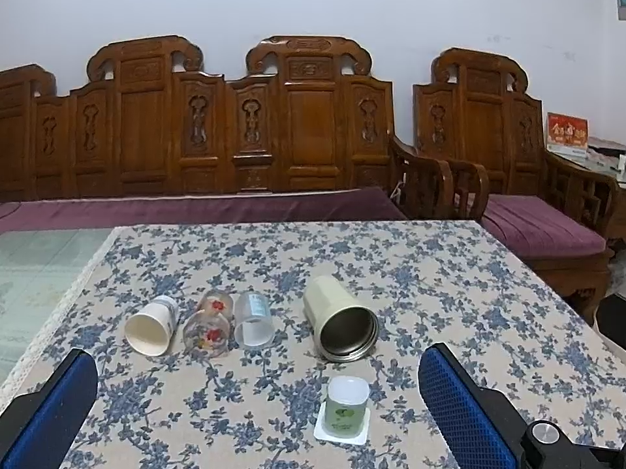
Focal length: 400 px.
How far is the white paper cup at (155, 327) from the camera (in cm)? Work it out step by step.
Physical size ≈ 6.8 cm
Opposite edges: (142, 308), (169, 346)
Size in pixels = √((169 − 142)² + (346 − 308)²) = 47 px
Depth = focal length × physical size ÷ size in pixels = 400 × 6.8 ÷ 47 = 57.9 cm
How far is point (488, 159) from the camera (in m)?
1.600
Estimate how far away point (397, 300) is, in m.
0.690
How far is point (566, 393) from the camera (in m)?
0.425
